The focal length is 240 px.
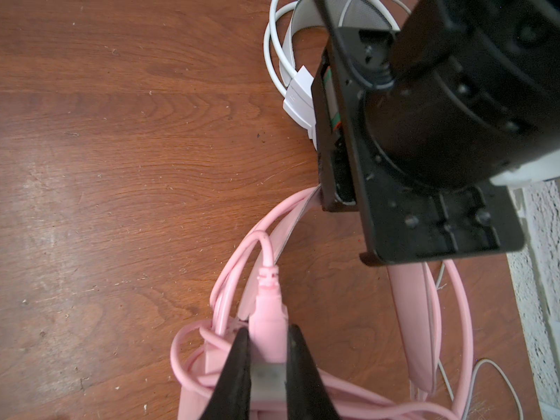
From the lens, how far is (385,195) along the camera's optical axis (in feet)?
0.301

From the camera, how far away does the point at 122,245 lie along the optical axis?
0.200m

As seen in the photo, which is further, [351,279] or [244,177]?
[351,279]

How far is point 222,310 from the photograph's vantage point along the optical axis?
12.4cm

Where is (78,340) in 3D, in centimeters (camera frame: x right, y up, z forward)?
(-16.1, -9.7, 18.2)

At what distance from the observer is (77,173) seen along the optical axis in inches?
7.54

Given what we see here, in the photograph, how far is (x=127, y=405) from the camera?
19.1cm

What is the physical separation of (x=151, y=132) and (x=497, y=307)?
53.9cm

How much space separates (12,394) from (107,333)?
66 millimetres

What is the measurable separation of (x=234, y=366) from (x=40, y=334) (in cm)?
20.6

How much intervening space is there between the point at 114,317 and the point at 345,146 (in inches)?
8.65

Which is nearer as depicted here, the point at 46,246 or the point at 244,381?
the point at 244,381

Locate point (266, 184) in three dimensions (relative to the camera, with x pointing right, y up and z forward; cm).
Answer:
(-1.6, 2.6, 25.8)

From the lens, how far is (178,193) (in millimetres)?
222

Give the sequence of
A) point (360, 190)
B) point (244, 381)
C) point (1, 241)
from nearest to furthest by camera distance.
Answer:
point (244, 381), point (360, 190), point (1, 241)

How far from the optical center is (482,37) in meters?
0.050

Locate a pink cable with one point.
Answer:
[200, 385]

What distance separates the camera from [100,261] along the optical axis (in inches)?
7.57
